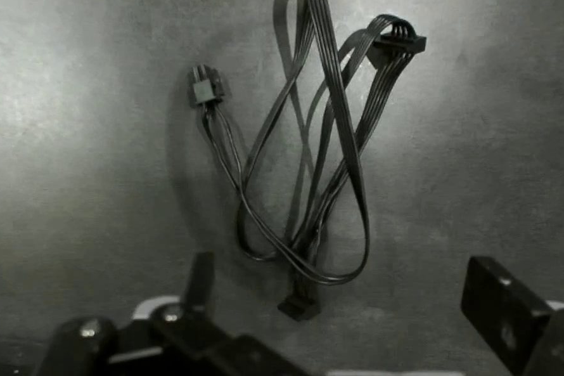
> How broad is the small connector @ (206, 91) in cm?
1.9
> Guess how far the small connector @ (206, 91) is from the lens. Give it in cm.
26.1
